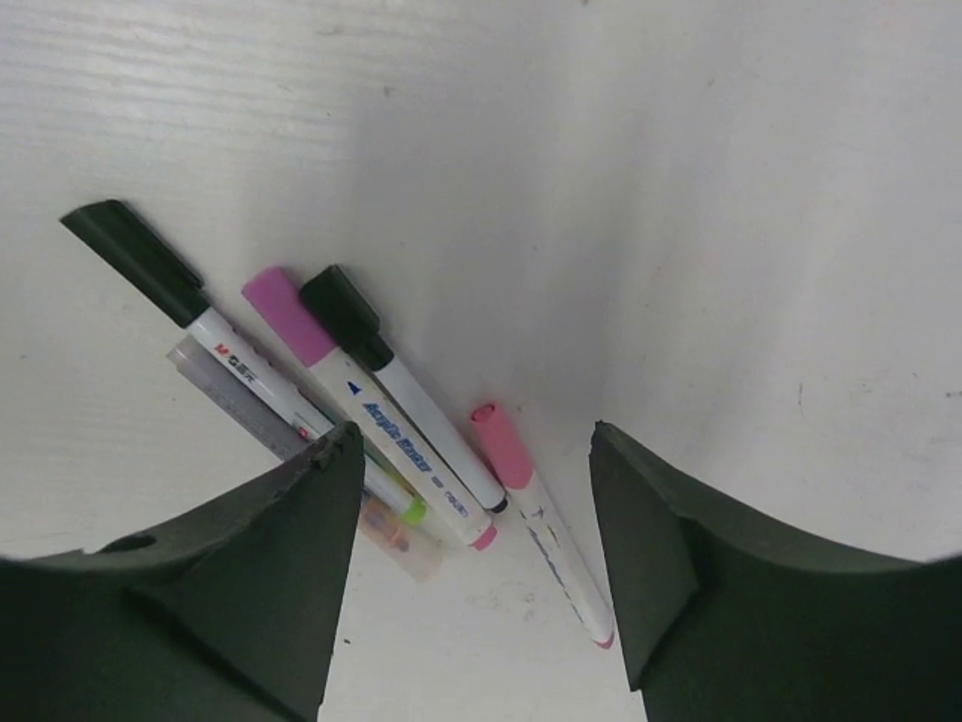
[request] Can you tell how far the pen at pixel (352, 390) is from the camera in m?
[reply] 0.183 m
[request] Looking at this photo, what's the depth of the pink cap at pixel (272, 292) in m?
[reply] 0.172 m
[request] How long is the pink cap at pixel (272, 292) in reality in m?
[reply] 0.030 m
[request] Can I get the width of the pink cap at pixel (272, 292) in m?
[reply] 0.011 m
